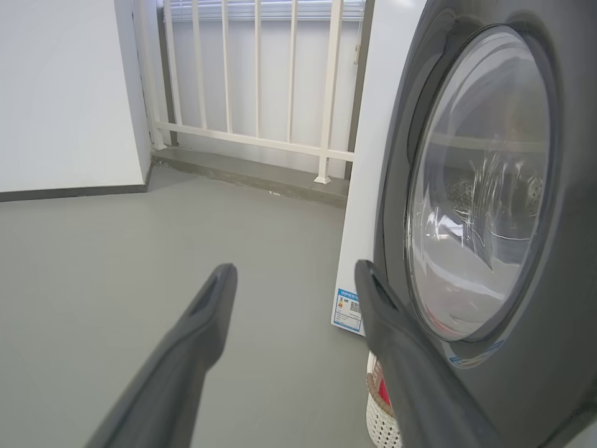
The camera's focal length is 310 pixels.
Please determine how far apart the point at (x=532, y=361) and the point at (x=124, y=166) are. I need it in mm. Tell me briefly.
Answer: My estimate is 1601 mm.
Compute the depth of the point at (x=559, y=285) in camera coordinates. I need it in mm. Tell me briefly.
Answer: I'd estimate 156 mm.
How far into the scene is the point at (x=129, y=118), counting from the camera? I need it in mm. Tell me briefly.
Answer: Close to 1331 mm.
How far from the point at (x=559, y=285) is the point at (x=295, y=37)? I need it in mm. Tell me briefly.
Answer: ~1256 mm
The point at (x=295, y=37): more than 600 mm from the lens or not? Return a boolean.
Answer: true
